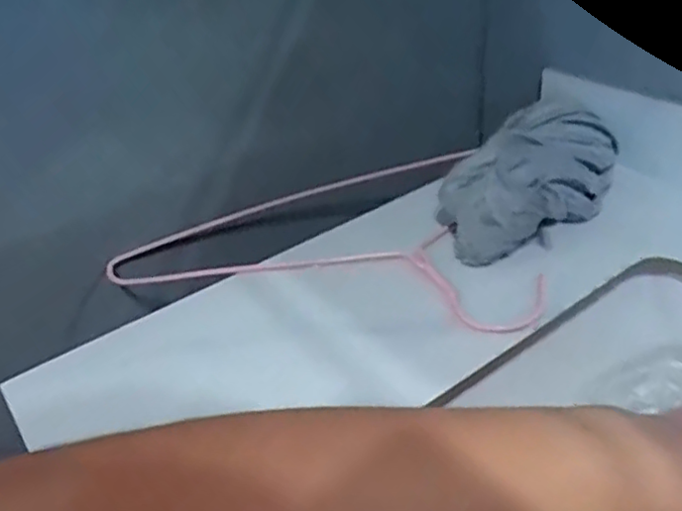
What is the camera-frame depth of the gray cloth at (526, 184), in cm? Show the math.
Edge pixels: (435, 217), (615, 138)
Physical size across the line of sight: about 14.4 cm
Size in the image = sqrt((615 - 435)^2 + (217 - 138)^2) = 197 px
Focal length: about 650 px
Distance = focal length * physical size / size in the image = 650 * 14.4 / 197 = 47.5 cm
